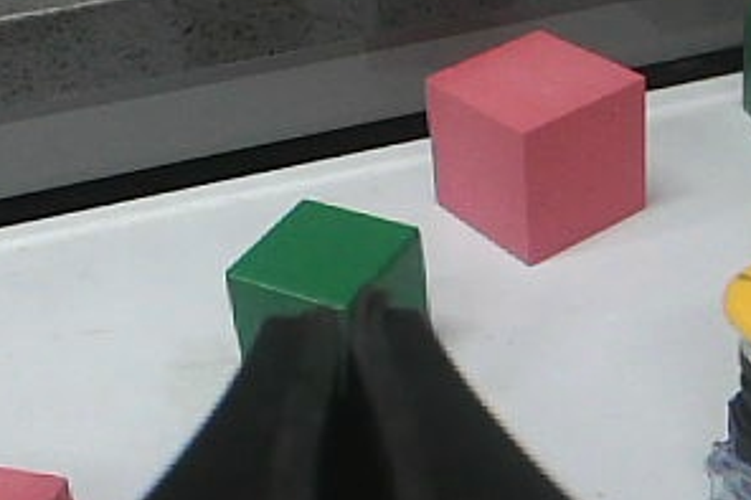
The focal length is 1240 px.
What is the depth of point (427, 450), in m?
0.090
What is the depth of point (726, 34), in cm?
56.2
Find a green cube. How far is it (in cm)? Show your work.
Pixel: (328, 282)
Edge pixels: (227, 289), (419, 243)
Span in the image = √((419 − 227)² + (289 − 243)²) = 197 px
Actual span ≈ 6.5 cm
Depth = focal length × actual span ÷ span in the image = 1240 × 6.5 ÷ 197 = 40.9 cm
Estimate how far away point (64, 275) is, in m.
0.505
